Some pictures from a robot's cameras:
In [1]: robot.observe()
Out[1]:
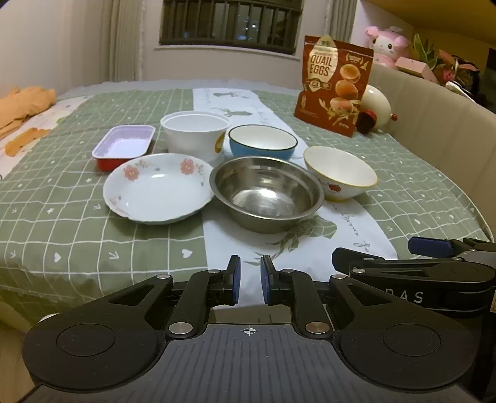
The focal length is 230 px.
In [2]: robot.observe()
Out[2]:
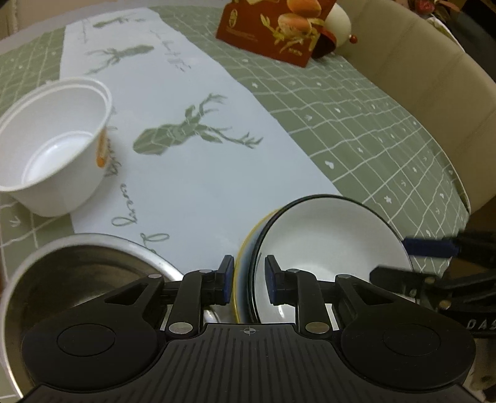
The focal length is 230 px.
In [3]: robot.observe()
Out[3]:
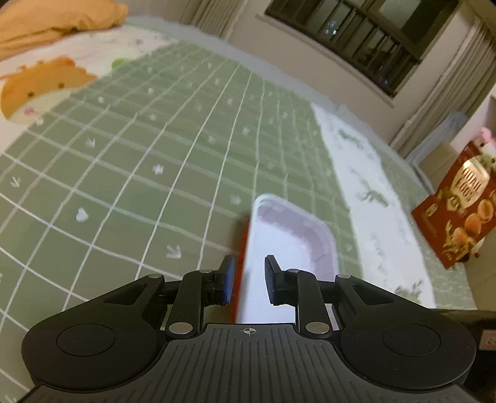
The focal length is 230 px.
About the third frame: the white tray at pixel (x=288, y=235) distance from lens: 28.5 centimeters
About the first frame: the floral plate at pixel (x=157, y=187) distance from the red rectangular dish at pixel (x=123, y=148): 19.1 centimeters
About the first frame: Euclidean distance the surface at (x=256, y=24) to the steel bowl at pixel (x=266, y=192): 233.4 centimeters
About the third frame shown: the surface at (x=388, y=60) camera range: 153.4 centimeters
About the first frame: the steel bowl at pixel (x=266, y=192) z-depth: 39.9 centimeters
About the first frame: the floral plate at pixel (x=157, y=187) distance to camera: 38.1 centimeters
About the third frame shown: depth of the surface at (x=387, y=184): 65.4 centimeters
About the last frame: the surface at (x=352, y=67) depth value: 162.2 centimeters
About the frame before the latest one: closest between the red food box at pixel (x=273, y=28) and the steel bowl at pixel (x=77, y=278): the steel bowl
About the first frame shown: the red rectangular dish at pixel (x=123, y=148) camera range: 47.6 centimeters
